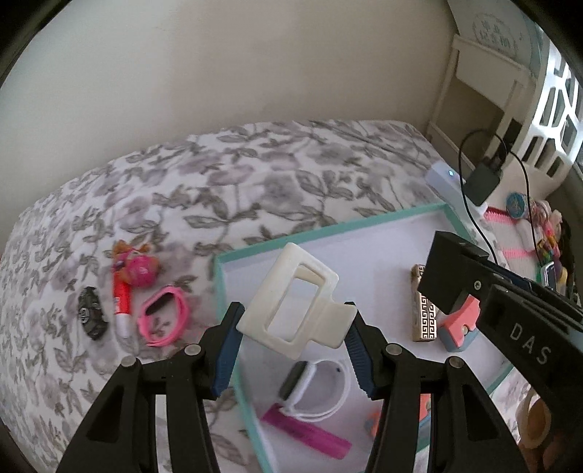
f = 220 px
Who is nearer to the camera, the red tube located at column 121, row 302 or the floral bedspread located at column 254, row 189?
red tube
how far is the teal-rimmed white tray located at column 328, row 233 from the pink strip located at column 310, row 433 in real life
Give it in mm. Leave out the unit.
185
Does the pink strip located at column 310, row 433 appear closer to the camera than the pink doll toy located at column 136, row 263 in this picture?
Yes
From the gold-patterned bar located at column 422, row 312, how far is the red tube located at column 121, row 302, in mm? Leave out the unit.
303
